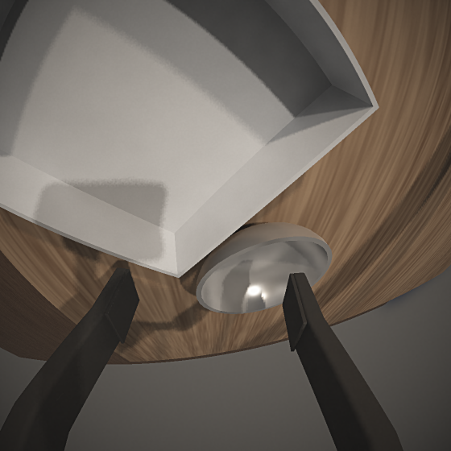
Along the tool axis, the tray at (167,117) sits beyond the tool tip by 0.005 metres.
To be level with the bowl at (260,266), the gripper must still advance 0.045 metres.
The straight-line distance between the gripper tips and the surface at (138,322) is 0.140 metres.
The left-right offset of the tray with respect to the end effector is 0.013 metres to the left.
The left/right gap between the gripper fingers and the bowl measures 0.033 metres to the right.
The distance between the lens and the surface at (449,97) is 0.085 metres.
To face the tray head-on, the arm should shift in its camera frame up.
